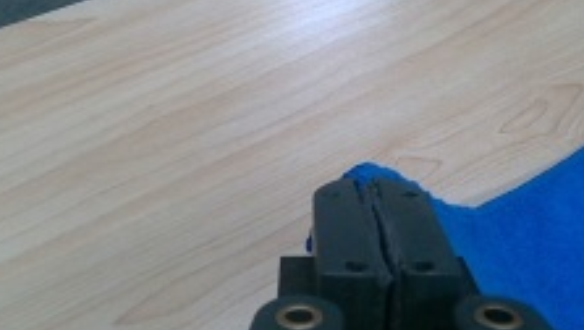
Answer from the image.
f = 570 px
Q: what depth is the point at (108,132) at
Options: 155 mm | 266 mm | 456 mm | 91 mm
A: 266 mm
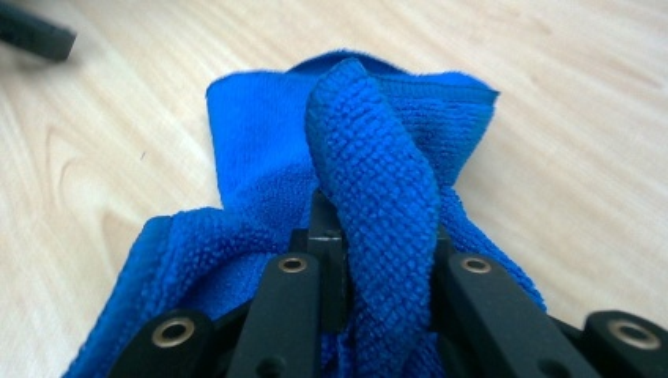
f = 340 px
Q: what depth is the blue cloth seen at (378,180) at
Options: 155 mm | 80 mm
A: 80 mm
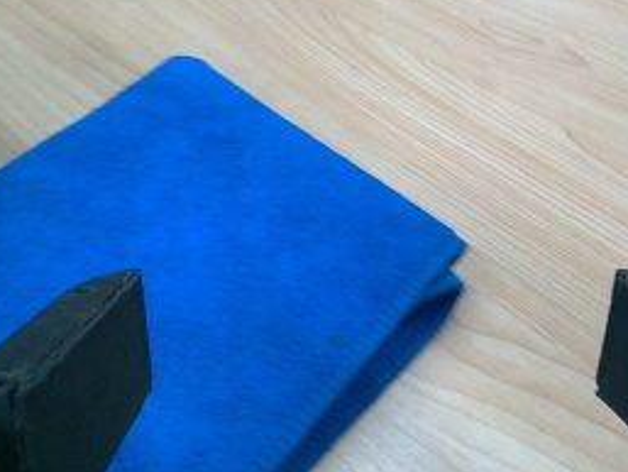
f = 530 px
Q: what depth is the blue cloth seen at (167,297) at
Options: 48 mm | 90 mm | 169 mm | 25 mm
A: 169 mm
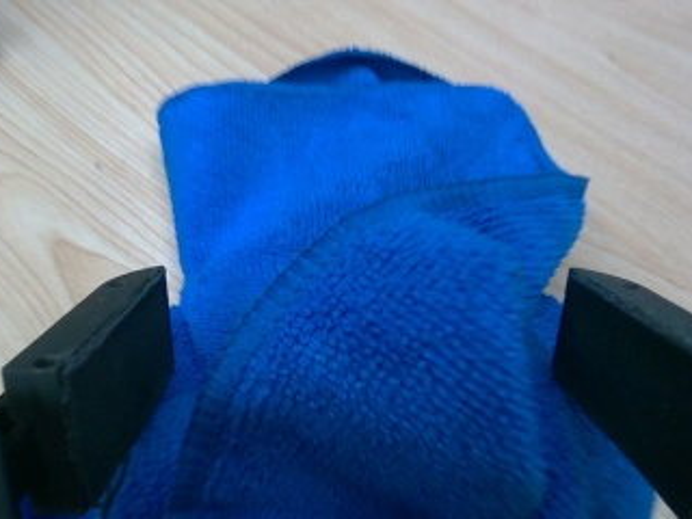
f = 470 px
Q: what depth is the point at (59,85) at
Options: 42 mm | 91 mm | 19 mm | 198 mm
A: 198 mm
